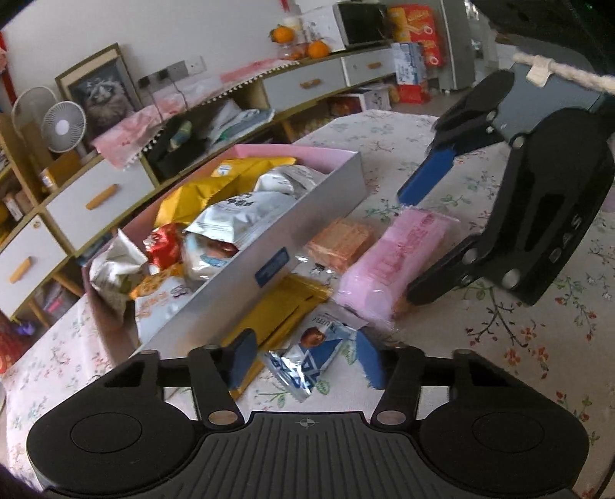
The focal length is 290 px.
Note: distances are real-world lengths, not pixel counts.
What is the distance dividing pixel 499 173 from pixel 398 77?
1.588 metres

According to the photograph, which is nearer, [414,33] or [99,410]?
[99,410]

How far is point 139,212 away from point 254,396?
0.966 metres

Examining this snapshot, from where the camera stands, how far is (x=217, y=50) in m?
0.989

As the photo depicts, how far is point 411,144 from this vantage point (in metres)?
0.334

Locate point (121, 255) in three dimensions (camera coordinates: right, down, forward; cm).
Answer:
(-17.5, -0.9, 22.8)

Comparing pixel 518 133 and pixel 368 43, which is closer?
pixel 518 133

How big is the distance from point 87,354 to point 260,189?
23.7 cm

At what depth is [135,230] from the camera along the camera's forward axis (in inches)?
11.21

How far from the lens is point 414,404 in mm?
62

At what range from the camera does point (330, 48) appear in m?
1.122

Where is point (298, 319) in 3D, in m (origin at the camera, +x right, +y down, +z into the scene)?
(-0.006, 0.034, 0.177)

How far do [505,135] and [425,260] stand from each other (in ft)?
0.292

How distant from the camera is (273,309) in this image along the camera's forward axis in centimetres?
18.5

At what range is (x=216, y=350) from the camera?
9.9 centimetres

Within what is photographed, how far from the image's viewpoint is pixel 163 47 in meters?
0.829

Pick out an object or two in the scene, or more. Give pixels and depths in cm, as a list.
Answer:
- orange cracker pack (341, 241): 19.5 cm
- small blue-and-silver packet (311, 357): 14.5 cm
- grey box (318, 214): 21.7 cm
- gold packet (284, 311): 18.1 cm
- pink packet (399, 261): 16.1 cm

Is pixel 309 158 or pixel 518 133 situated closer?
pixel 518 133
